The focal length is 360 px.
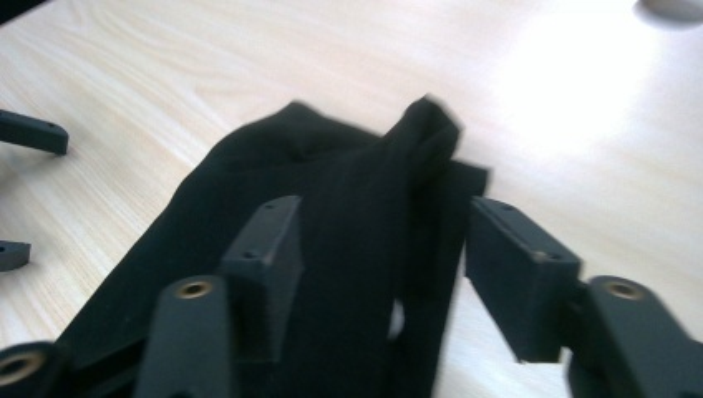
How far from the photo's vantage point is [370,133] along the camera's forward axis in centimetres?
24.5

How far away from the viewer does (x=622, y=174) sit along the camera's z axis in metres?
0.210

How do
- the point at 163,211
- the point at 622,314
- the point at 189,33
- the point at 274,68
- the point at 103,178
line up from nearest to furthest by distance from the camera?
1. the point at 622,314
2. the point at 163,211
3. the point at 103,178
4. the point at 274,68
5. the point at 189,33

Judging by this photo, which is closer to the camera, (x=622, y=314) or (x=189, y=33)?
(x=622, y=314)

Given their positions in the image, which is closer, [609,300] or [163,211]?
[609,300]

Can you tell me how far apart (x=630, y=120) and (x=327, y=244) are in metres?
0.211

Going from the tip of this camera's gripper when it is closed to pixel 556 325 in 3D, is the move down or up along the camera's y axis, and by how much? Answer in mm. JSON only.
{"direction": "down", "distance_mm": 19}

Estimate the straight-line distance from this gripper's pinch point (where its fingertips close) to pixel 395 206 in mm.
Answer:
80

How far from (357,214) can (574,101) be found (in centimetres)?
17.4

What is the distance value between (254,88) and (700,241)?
30.0 centimetres

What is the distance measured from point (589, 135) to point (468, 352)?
16.0 cm

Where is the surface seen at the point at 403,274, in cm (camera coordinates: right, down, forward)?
(2.6, 3.8, 17.9)

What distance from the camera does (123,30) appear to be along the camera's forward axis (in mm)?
360

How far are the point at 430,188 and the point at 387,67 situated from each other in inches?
4.99

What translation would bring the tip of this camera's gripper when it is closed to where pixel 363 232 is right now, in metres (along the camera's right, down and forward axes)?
(-0.002, 0.011, 0.074)

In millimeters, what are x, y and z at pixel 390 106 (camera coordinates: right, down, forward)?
(29, -66, 261)

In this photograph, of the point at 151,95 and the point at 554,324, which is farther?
the point at 151,95

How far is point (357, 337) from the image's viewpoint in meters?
0.162

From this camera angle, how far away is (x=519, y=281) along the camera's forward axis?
7.5 cm

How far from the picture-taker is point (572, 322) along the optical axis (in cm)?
6.8

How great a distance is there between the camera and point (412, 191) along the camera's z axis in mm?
202

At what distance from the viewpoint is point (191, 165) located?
254 mm

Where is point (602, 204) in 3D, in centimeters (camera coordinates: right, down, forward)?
(14.2, 0.3, 20.2)

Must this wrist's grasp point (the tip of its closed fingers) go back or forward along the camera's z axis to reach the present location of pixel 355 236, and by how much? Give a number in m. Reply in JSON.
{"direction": "forward", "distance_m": 0.074}

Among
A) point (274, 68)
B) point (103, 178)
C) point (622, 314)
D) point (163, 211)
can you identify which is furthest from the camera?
point (274, 68)

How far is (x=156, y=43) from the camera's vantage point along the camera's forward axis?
34.0 cm

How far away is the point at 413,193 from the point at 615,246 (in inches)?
4.30
